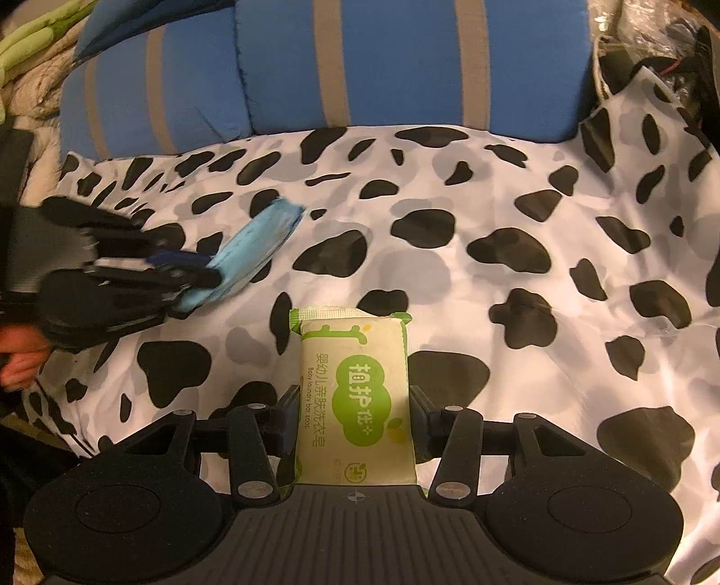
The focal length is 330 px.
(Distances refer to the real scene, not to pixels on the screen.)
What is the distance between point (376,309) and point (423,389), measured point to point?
approx. 8.6 centimeters

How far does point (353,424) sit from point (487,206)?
approx. 30.6 centimeters

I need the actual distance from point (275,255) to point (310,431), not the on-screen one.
approx. 28.6 centimeters

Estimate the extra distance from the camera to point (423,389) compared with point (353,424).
approx. 12.5 centimeters

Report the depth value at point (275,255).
approx. 37.4 centimeters

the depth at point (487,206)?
approx. 33.9 centimeters

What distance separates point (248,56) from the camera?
approx. 44.6 centimeters

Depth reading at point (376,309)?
approx. 29.7 centimeters

